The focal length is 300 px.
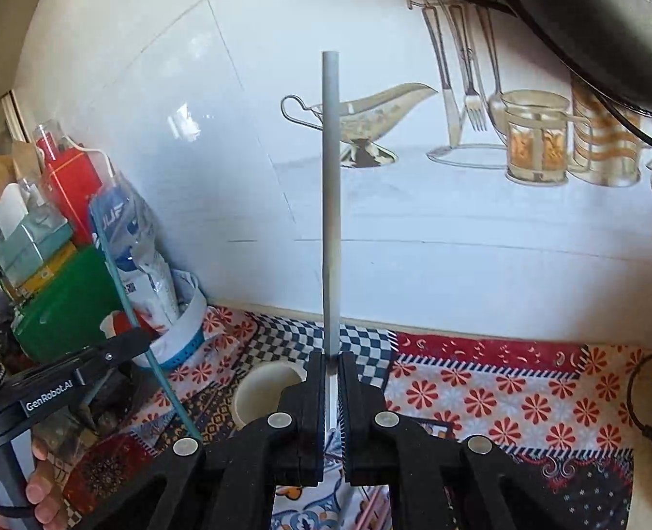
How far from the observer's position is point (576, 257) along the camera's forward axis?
0.20 meters

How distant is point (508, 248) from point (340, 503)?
0.30 meters

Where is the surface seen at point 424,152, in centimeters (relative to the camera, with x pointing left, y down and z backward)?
(-7.8, -9.1, -21.8)

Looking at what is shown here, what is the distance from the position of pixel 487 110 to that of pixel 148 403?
0.56 m

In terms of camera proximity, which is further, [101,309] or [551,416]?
[101,309]

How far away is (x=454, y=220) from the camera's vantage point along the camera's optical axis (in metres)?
0.24

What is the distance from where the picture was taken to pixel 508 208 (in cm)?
21.2

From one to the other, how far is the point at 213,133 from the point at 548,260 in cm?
35.9

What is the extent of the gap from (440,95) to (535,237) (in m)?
0.14

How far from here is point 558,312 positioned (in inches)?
9.50

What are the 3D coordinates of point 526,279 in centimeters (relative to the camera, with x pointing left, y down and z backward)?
(-19.5, 1.1, -24.2)

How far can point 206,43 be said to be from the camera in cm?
21.4

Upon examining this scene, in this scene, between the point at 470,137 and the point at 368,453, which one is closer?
the point at 368,453

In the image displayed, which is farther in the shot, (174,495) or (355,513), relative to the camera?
(355,513)

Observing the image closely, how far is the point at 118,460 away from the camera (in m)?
0.33

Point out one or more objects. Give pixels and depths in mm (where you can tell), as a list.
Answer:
- white chopstick (331, 186)
- white cup (258, 389): 307 mm
- gravy boat (369, 113): 215 mm
- patterned cloth (504, 394): 281 mm

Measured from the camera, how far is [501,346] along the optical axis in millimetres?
292

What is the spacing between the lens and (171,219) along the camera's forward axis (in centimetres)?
42.6
